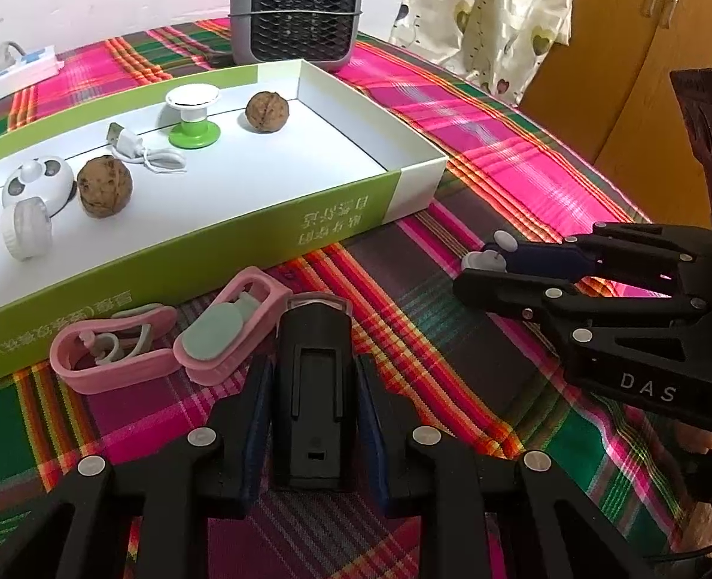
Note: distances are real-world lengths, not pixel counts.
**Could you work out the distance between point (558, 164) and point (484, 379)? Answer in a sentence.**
The straight-line distance between point (558, 164) and point (484, 379) is 25.8 centimetres.

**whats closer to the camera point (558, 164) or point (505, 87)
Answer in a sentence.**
Of point (558, 164) and point (505, 87), nearest the camera position is point (558, 164).

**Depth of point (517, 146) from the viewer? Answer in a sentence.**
The image puts point (517, 146) at a depth of 29.8 centimetres.

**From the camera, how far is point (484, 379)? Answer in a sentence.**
The depth of point (484, 379) is 14.7 centimetres.

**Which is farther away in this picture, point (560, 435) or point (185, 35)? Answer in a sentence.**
Comparing point (185, 35) and point (560, 435), the more distant object is point (185, 35).

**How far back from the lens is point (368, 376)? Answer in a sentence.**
The distance between the lens and point (368, 376) is 10.5 centimetres.

